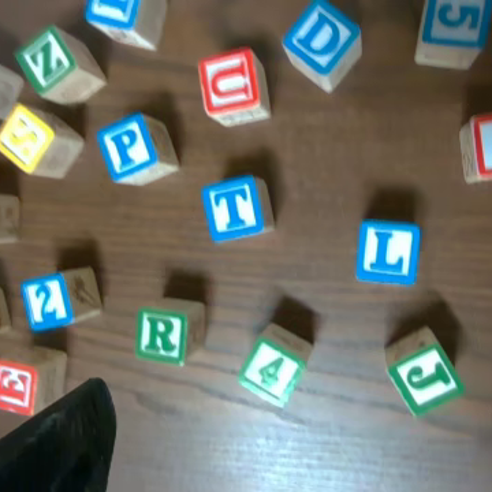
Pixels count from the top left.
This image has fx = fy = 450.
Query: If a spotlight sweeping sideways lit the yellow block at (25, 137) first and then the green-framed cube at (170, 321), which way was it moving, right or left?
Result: Right.
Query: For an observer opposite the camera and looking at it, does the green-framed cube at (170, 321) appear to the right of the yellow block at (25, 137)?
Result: No.
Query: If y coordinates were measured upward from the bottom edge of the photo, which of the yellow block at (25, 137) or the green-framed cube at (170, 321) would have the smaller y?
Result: The green-framed cube.
